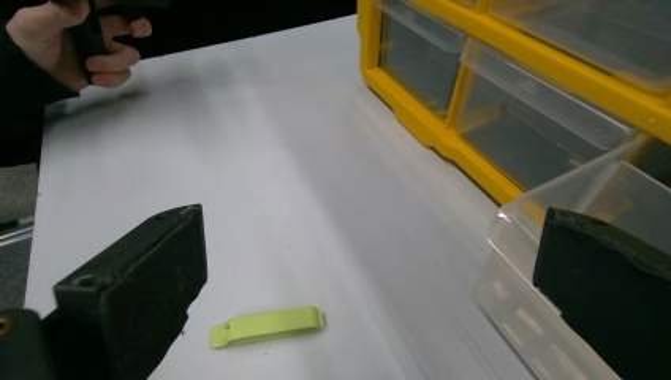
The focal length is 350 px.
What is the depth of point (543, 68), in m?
0.19
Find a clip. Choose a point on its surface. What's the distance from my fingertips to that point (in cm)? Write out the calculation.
Where the fingertips would meet: pixel (362, 210), depth: about 11.2 cm
Clip: pixel (268, 326), depth: about 20.5 cm
Forward = object depth - fingertip depth = 20.5 - 11.2 = 9.3 cm
Right of the fingertips: about -4.9 cm
Down from the fingertips: about 7.5 cm
Total distance = sqrt(forward^2 + right^2 + down^2) = sqrt(9.3^2 + (-4.9)^2 + 7.5^2) = 12.9 cm
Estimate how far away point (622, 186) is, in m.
0.16
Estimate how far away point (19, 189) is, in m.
1.10
